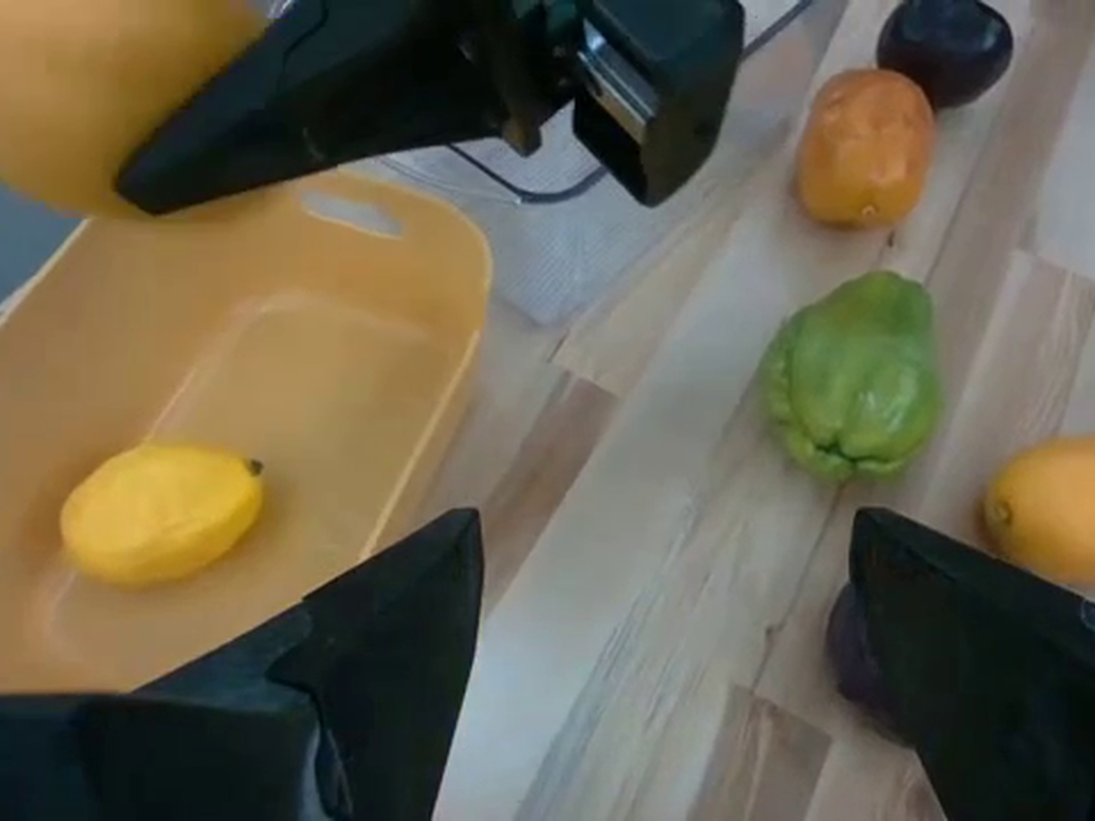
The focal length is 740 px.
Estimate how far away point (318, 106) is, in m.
0.13
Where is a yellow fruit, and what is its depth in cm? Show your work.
Pixel: (160, 511)
Edges: (161, 445), (161, 580)
Span in the image = 580 − 445 = 135 px
Real span ≈ 4.6 cm
Depth = focal length × real span ÷ span in the image = 740 × 4.6 ÷ 135 = 25.2 cm
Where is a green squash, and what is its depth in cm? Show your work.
Pixel: (849, 372)
Edges: (766, 386), (936, 367)
Span in the image = √((936 − 766)² + (386 − 367)²) = 171 px
Real span ≈ 6.2 cm
Depth = focal length × real span ÷ span in the image = 740 × 6.2 ÷ 171 = 26.8 cm
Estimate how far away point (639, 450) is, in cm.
31.1
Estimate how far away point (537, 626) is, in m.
0.28
